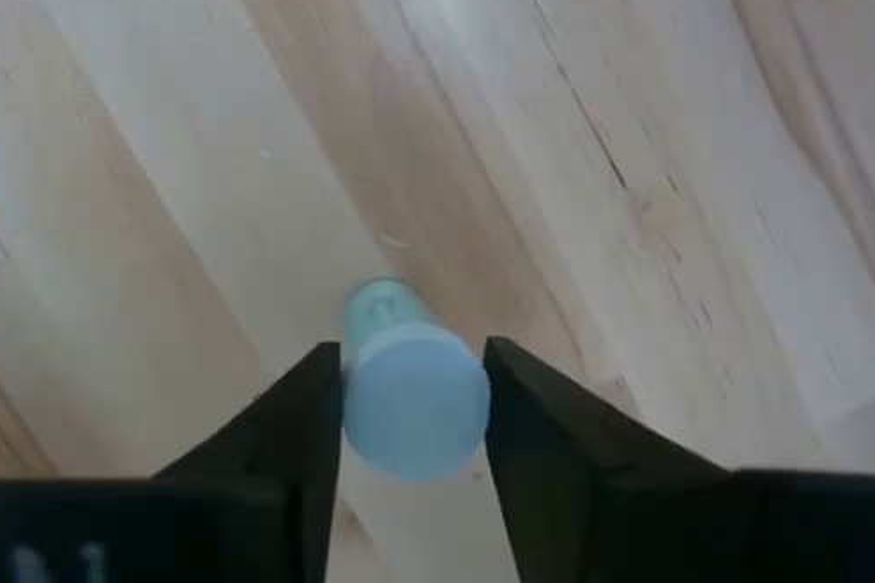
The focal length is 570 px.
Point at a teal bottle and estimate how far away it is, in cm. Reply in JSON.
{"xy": [412, 396], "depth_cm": 9.4}
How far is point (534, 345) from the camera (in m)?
0.159
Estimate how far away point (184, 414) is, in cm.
16.1
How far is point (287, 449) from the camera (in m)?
0.066
